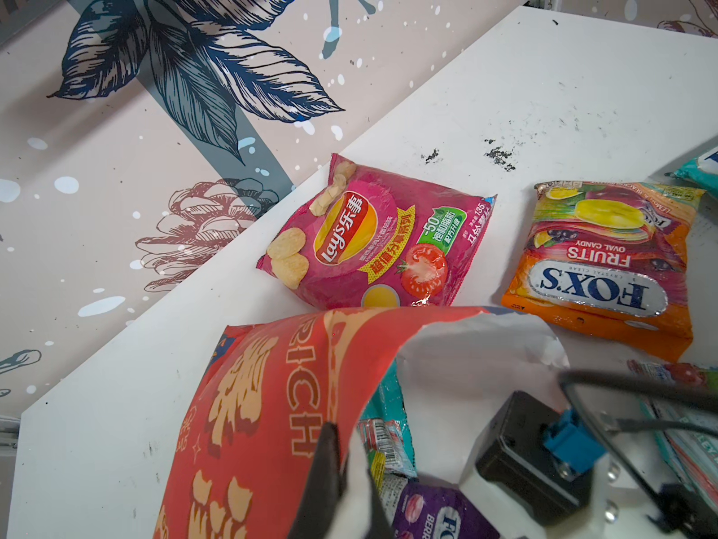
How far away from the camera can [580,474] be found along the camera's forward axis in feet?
0.389

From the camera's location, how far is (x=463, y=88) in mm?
512

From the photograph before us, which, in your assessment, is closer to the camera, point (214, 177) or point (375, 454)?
point (375, 454)

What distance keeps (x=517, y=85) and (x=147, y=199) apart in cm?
57.9

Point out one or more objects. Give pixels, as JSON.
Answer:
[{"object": "paper bag", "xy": [263, 420]}]

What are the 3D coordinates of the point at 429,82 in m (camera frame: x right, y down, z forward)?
(0.124, -0.312, 0.546)

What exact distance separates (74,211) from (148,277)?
0.140 meters

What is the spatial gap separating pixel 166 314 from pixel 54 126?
276 mm

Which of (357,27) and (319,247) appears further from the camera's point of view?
(357,27)

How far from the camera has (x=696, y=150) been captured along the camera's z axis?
0.352 m

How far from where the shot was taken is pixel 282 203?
1.707 feet

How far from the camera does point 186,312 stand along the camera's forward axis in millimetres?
469

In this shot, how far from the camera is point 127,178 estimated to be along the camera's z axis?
15.39 inches

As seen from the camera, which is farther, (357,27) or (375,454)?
(357,27)

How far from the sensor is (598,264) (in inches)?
11.56

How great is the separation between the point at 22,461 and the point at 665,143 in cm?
95.1

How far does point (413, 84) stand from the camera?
0.561 m

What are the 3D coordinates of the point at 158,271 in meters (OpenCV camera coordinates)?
(-0.341, 0.003, 0.490)
